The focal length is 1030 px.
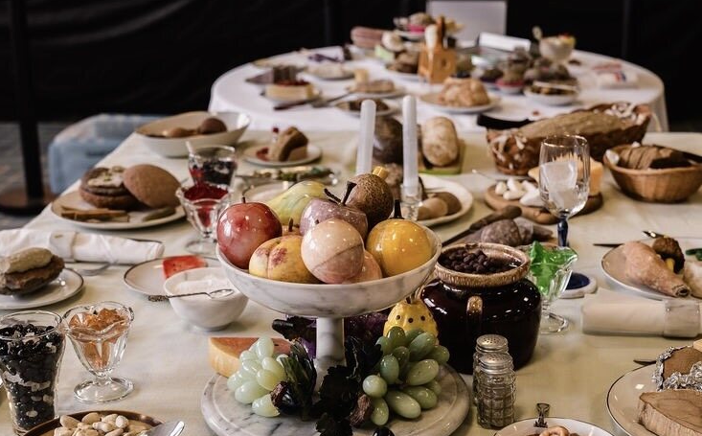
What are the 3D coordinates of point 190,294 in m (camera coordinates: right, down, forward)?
(-0.25, 0.12, 1.58)

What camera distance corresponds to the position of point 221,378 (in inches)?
54.1

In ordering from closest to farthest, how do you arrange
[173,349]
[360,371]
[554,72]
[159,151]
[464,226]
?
[360,371]
[173,349]
[464,226]
[159,151]
[554,72]

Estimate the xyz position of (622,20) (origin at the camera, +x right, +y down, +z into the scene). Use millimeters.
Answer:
(1488, -1083, 5696)

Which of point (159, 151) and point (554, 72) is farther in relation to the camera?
point (554, 72)

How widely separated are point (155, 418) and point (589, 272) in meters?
0.87

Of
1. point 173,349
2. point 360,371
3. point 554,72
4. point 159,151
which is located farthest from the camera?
point 554,72

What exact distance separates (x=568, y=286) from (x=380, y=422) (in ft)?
2.00

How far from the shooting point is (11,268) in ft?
5.51

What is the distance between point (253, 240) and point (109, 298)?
0.60 meters

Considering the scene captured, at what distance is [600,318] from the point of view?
156cm

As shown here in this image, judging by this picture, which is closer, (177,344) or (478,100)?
(177,344)

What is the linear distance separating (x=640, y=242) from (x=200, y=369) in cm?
79

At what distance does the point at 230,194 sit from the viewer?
1.95 metres

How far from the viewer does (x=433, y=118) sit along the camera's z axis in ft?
8.12

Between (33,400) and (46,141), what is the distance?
4.72 meters

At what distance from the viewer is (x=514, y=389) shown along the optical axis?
1.30 m

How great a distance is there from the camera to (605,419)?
132cm

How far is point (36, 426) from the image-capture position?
48.2 inches

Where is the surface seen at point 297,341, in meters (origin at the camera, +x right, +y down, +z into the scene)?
(-0.07, 0.16, 1.36)

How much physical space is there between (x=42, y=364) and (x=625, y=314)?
0.84 meters

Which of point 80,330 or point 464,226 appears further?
point 464,226

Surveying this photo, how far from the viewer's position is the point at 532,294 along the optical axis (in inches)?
56.9
